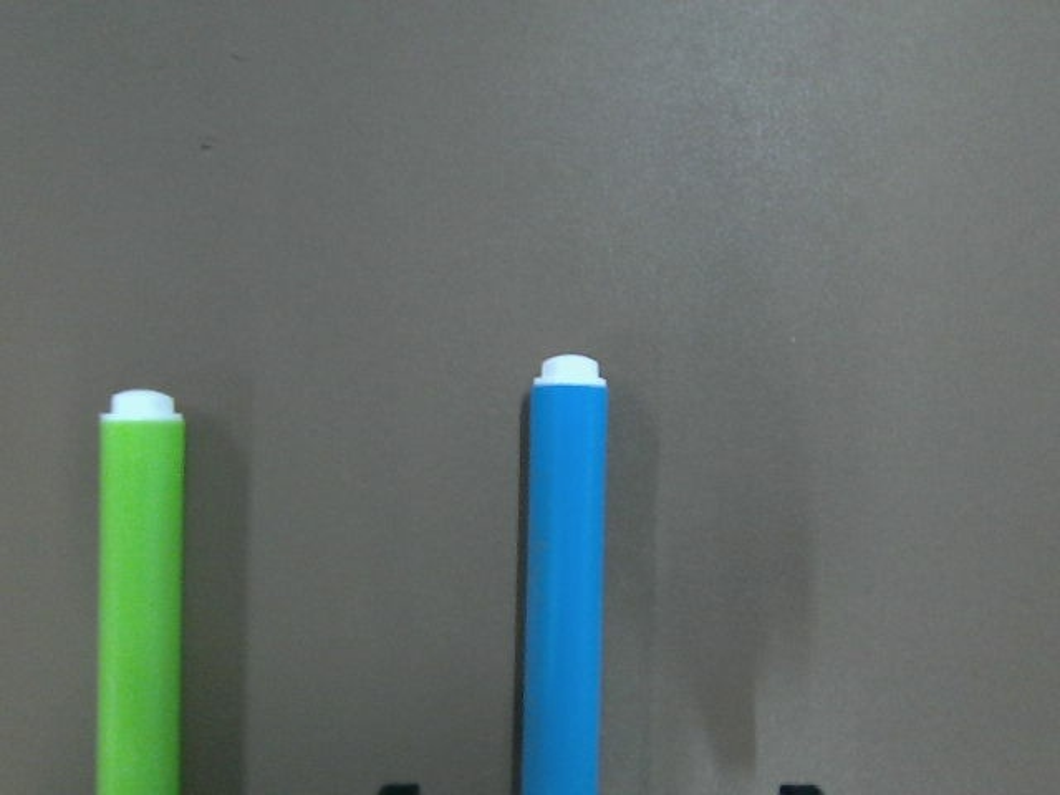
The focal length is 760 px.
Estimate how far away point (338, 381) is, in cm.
16.5
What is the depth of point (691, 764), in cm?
16.2
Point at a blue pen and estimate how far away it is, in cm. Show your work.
Pixel: (568, 396)
Edge pixels: (526, 574), (601, 575)
Size in pixels = √((601 - 526)² + (575 - 574)²) = 75 px
Real size ≈ 1.5 cm
Depth = focal length · real size / size in pixels = 760 · 1.5 / 75 = 15.2 cm
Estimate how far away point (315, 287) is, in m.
0.17
